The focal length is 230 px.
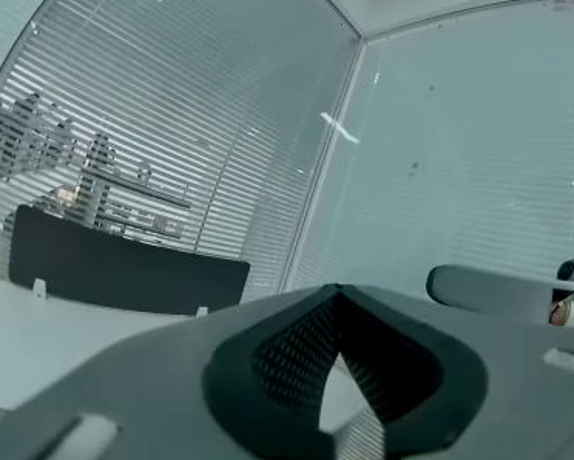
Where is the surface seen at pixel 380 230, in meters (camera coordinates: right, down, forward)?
(0.356, 0.012, 0.858)

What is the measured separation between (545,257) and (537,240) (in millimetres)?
57

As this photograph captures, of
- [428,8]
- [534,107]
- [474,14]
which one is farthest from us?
[428,8]

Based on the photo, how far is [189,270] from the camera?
85.1 cm

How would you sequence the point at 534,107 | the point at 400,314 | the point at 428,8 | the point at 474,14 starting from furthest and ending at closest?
1. the point at 428,8
2. the point at 474,14
3. the point at 534,107
4. the point at 400,314

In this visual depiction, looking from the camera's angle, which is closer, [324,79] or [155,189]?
[155,189]

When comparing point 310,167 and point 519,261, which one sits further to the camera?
point 310,167

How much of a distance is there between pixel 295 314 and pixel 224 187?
845mm

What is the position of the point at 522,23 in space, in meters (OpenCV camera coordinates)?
(0.969, -0.835, 0.407)

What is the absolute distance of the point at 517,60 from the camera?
0.458 meters

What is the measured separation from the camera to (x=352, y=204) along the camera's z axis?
3.194ft

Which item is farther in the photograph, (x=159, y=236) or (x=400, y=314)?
(x=159, y=236)

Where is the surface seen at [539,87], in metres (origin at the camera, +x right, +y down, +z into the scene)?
(0.874, -0.461, 0.411)

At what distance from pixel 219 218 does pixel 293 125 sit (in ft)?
1.675

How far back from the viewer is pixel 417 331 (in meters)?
0.069

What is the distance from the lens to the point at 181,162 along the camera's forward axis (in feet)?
2.511

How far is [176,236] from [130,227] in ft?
0.512

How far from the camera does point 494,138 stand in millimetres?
556

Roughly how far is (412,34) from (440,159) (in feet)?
2.633

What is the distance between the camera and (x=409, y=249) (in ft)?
2.505

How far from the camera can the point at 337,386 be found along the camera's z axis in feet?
2.612

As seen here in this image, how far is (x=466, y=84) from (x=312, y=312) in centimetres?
106.3

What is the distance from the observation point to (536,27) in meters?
0.363
